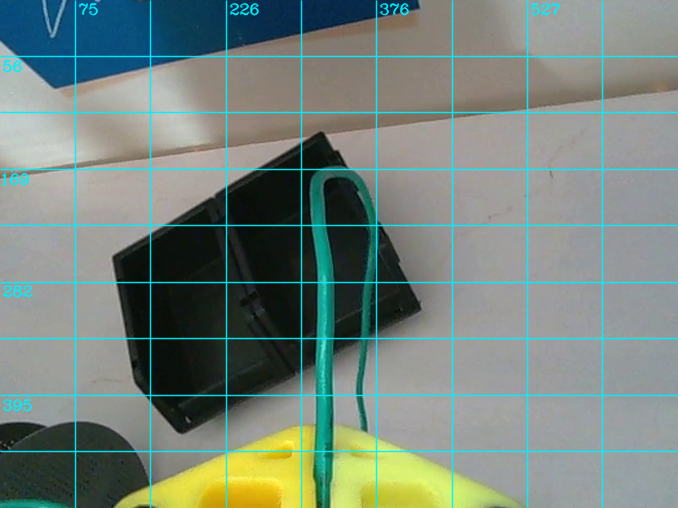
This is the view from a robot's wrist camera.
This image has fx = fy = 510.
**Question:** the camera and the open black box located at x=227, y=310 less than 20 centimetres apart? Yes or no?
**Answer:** no

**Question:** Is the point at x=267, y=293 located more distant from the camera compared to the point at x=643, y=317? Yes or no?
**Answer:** yes

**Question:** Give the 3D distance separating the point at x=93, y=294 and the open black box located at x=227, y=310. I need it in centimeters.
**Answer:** 19.2 centimetres

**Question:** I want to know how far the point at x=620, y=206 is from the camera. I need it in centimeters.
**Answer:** 43.2 centimetres

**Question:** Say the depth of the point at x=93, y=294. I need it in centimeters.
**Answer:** 58.4 centimetres

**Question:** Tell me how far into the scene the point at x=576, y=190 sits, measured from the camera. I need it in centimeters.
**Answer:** 45.0 centimetres

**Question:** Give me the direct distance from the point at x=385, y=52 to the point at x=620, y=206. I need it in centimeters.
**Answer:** 24.4 centimetres

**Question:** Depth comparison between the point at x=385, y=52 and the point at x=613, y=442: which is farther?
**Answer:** the point at x=385, y=52

